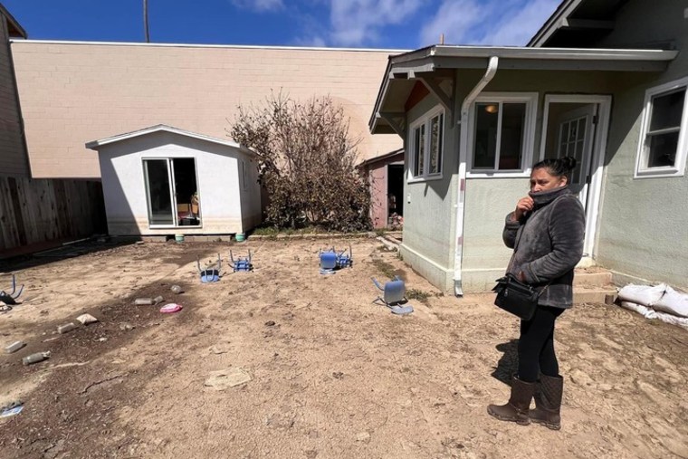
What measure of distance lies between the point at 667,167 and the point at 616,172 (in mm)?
660

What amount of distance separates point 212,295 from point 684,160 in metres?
6.52

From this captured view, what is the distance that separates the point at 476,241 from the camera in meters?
4.69

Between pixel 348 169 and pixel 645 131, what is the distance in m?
8.26

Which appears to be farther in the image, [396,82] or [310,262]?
[310,262]

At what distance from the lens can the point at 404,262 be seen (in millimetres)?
6801

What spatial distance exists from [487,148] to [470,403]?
349cm

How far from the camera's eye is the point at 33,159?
12617 mm

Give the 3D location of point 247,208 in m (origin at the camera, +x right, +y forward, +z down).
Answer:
(-3.27, 10.62, -0.71)

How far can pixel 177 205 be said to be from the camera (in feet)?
31.6

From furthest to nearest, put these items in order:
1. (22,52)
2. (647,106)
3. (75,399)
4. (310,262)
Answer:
(22,52) → (310,262) → (647,106) → (75,399)

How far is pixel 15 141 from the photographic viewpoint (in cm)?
1220

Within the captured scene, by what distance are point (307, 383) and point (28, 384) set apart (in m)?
2.40

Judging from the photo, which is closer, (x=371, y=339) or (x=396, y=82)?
(x=371, y=339)

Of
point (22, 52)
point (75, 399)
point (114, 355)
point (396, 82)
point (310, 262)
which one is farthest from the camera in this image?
point (22, 52)

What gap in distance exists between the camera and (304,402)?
2.46 m

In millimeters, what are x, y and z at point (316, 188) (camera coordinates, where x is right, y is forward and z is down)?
(-960, 10867, -1416)

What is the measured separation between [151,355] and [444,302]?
3.64 meters

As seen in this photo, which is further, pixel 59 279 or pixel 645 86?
pixel 59 279

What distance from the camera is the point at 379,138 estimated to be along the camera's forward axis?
13672 mm

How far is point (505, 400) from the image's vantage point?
7.98 ft

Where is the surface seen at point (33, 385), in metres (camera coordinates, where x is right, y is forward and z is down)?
(-2.67, 2.68, 1.34)

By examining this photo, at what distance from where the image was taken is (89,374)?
9.35 ft
